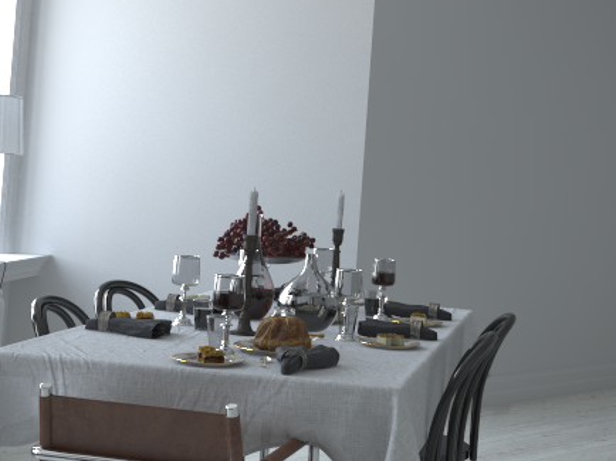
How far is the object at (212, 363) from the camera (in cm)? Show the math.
Endpoints: (172, 359), (244, 362)
Real span ≈ 18.4 cm
Span in pixels = √((244 − 172)² + (362 − 359)²) = 72 px
Focal length ≈ 1260 px
Distance = focal length × real span / span in pixels = 1260 × 18.4 / 72 = 322.0 cm
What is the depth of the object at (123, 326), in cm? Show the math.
Endpoints: (87, 322), (171, 329)
Real span ≈ 24.1 cm
Span in pixels = √((171 − 87)² + (329 − 322)²) = 84 px
Distance = focal length × real span / span in pixels = 1260 × 24.1 / 84 = 361.5 cm
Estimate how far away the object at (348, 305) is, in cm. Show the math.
Endpoints: (350, 268), (348, 341)
Real span ≈ 22.0 cm
Span in pixels = √((350 − 348)² + (341 − 268)²) = 73 px
Distance = focal length × real span / span in pixels = 1260 × 22.0 / 73 = 379.7 cm
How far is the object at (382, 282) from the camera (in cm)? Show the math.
Endpoints: (384, 257), (381, 318)
Real span ≈ 21.2 cm
Span in pixels = √((384 − 381)² + (318 − 257)²) = 61 px
Distance = focal length × real span / span in pixels = 1260 × 21.2 / 61 = 437.9 cm
